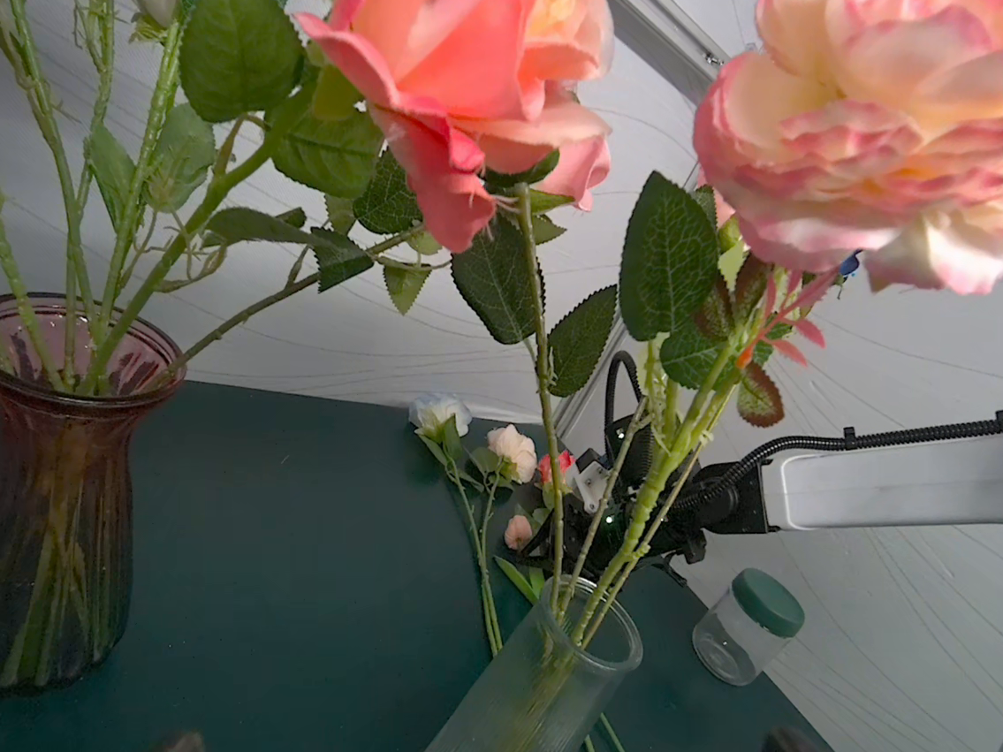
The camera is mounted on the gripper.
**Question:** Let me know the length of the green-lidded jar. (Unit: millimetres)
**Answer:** 131

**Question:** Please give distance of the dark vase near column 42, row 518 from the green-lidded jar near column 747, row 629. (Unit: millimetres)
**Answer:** 682

